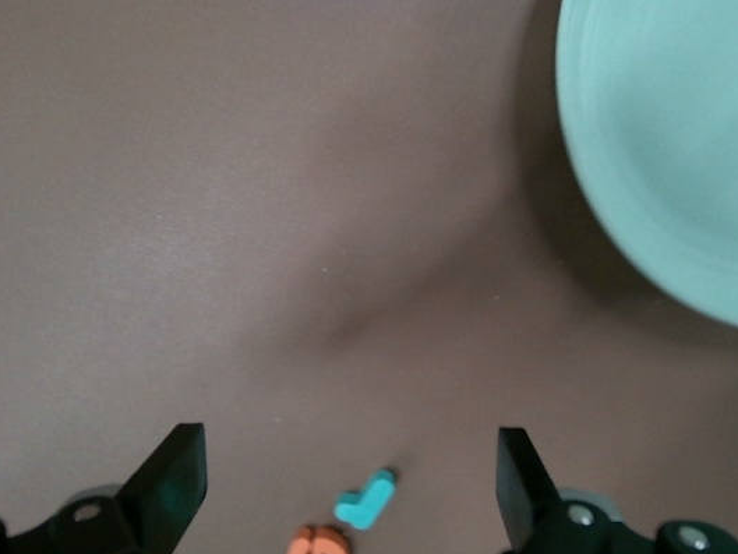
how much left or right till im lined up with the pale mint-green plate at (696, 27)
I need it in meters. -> right: 0.127
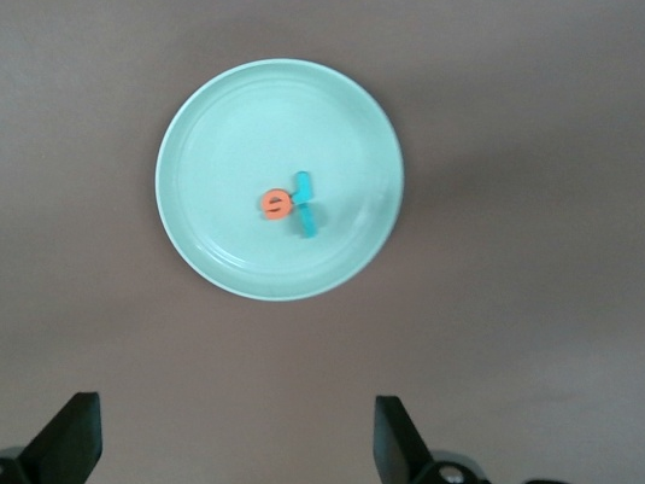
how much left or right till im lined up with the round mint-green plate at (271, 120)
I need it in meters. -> right: 0.012
